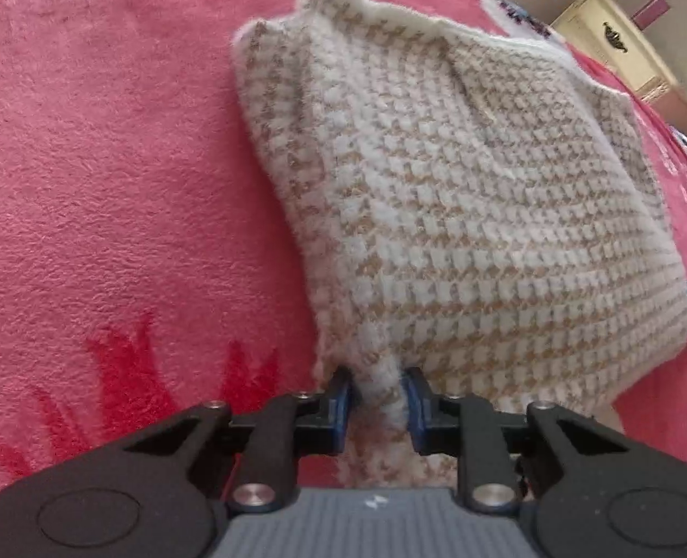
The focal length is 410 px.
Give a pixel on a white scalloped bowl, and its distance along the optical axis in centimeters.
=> White scalloped bowl not found
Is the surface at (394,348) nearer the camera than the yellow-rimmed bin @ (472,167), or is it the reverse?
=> Not in this picture
what is distance of the surface at (272,481) to the camera
=> 6.4 cm
